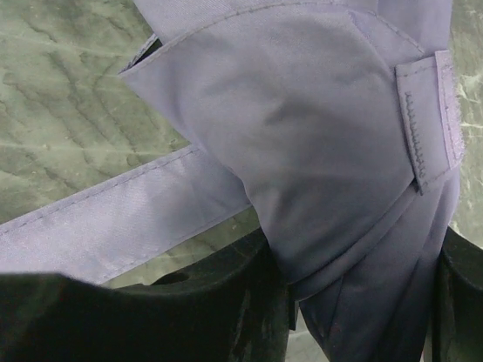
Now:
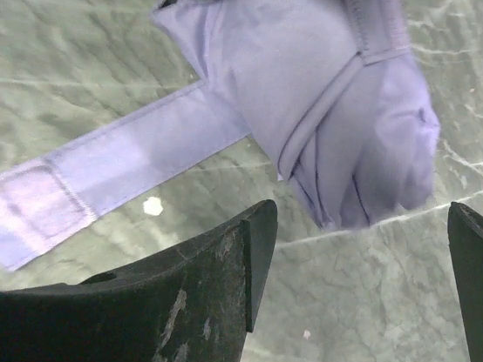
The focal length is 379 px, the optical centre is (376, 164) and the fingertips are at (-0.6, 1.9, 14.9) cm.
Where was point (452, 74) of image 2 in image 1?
[475, 149]
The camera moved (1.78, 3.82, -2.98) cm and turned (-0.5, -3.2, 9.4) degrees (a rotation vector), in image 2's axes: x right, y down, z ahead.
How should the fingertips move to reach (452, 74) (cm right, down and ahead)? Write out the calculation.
Match in image 1: (475, 149)
Lens distortion: small
Corrected for the turn = (475, 149) rotated by (0.5, 3.2, -9.4) degrees = (494, 127)
Parallax in y = 127 − 74 = 53 px
Pixels from centre = 127 − 164 = -37 px
Depth = (focal length × move down − pixels from centre × move ahead) ÷ parallax = (379 × 3.82 − (-37) × (-2.98)) ÷ 53 = (1447.78 − 110.26) ÷ 53 = 1337.52 ÷ 53 = 25.2 cm
Right of the camera = (x − centre x) × depth ÷ focal length = (452 − 376) × 25.2 ÷ 379 = 5.1 cm
Down from the camera = (y − centre y) × depth ÷ focal length = (74 − 164) × 25.2 ÷ 379 = -6.0 cm
From the fingertips = (right, down, depth) − fingertips = (5.1, -6.0, 25.2) − (-0.6, 1.9, 14.9) = (5.7, -7.9, 10.3) cm
If I closed now, would that point be between the fingertips? no
